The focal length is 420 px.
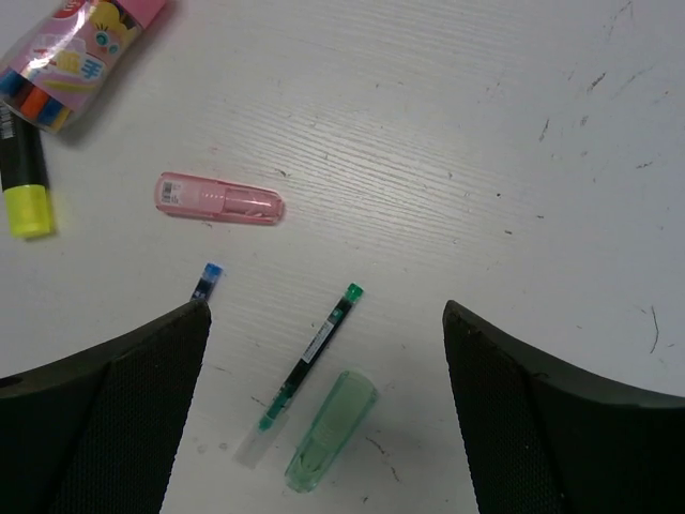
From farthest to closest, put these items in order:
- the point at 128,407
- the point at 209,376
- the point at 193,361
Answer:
the point at 209,376 > the point at 193,361 > the point at 128,407

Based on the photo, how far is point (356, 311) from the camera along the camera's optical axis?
27.5 centimetres

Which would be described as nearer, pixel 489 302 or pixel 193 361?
pixel 193 361

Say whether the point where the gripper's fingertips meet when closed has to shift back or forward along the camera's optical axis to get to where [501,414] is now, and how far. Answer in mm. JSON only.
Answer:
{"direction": "back", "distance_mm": 54}

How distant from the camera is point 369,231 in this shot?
276mm

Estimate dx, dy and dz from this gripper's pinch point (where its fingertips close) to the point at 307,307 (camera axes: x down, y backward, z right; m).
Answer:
(0.013, -0.129, -0.017)

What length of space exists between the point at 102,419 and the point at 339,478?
22.6 centimetres

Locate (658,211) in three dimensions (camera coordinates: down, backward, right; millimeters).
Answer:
(-32, -259, 197)

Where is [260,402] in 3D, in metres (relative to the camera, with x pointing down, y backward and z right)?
(0.093, -0.281, -0.055)

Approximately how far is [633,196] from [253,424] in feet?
0.939

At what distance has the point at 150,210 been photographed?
290 millimetres

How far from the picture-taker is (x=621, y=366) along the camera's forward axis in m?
0.260

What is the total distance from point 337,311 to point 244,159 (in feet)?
0.395

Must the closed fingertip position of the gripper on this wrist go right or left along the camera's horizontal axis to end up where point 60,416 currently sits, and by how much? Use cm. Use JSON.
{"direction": "left", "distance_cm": 4.3}

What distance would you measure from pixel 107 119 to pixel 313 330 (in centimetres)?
20.8

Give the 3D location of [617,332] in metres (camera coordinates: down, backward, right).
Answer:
(0.043, -0.260, 0.172)

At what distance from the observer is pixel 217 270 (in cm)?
28.1

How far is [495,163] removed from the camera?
26.8 cm

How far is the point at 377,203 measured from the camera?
0.275 m

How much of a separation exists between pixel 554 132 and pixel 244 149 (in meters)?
0.203

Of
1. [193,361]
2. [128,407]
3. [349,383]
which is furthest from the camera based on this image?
[349,383]

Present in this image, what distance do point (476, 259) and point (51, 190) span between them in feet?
0.985

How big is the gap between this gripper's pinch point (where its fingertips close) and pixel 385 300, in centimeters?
12.9

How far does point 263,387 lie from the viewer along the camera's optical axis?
0.281m

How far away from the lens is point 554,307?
0.264 m

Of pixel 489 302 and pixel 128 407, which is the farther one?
pixel 489 302

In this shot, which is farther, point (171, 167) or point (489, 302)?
point (171, 167)
